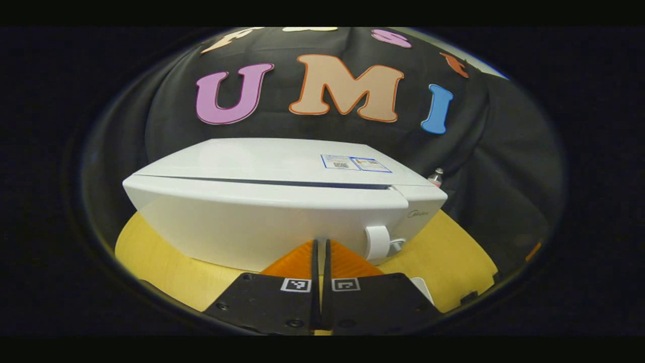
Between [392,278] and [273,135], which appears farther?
[273,135]

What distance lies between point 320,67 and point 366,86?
0.507ft

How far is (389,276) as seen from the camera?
7.5 cm

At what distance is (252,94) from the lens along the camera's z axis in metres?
0.380

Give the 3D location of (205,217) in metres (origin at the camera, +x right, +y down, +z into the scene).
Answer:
(-0.108, 0.034, 0.118)

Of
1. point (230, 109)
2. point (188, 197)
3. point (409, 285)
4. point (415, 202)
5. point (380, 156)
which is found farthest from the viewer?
point (230, 109)

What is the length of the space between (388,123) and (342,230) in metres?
0.486

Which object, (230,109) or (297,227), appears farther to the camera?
(230,109)

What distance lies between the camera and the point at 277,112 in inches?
16.64

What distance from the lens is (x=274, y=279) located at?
0.074 metres

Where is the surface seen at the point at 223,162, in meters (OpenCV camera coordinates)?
(-0.120, -0.031, 0.169)

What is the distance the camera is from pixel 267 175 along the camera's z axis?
0.149m

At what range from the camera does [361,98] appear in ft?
1.362

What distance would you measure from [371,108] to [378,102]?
0.036 metres

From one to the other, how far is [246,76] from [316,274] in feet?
1.833

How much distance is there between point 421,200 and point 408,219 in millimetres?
31

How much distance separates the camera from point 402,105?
17.25 inches

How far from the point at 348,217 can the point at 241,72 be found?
54.9 centimetres

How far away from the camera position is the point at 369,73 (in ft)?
1.215

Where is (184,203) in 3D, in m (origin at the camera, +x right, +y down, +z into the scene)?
(-0.127, 0.020, 0.107)

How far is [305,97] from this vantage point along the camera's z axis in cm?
40.1

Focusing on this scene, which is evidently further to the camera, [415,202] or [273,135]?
[273,135]

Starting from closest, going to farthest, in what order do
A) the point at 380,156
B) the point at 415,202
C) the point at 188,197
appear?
1. the point at 188,197
2. the point at 415,202
3. the point at 380,156
